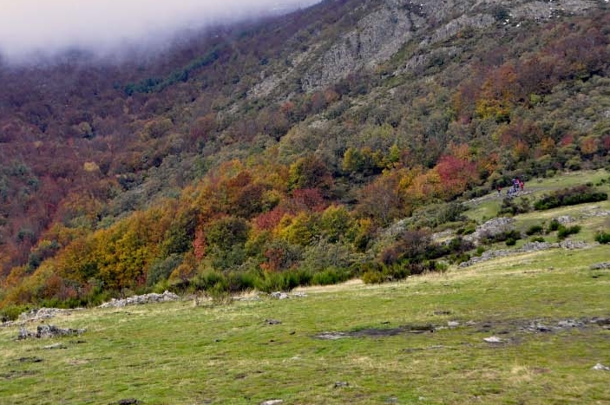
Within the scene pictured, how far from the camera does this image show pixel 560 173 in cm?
6032

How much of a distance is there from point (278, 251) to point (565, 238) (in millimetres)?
42977

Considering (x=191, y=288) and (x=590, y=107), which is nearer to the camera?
(x=191, y=288)

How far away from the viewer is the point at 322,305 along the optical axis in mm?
20967

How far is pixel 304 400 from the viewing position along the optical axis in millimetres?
8636

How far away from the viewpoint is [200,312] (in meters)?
22.6

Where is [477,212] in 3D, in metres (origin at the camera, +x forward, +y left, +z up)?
(50.22, -17.25, -0.99)

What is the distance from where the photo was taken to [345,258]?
5237 cm

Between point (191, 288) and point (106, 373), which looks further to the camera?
point (191, 288)

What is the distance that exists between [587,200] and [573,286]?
88.2 ft

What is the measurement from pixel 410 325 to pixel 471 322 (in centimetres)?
169

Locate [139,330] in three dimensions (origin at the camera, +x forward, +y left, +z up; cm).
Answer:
(1895, 655, -504)

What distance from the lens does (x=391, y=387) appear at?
9026 millimetres

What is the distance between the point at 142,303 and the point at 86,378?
18.5 meters

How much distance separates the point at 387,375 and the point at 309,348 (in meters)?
3.68

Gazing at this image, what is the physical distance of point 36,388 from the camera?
10676 mm

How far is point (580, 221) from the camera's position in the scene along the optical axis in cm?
3288

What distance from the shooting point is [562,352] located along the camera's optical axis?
34.1 feet

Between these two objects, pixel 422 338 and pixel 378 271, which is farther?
pixel 378 271

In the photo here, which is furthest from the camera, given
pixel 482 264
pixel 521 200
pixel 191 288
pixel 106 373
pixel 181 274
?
pixel 181 274

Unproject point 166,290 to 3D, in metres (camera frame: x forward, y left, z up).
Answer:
(36.73, 10.64, -6.67)

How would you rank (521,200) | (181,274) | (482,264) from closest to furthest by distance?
1. (482,264)
2. (521,200)
3. (181,274)

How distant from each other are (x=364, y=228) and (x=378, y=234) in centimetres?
671
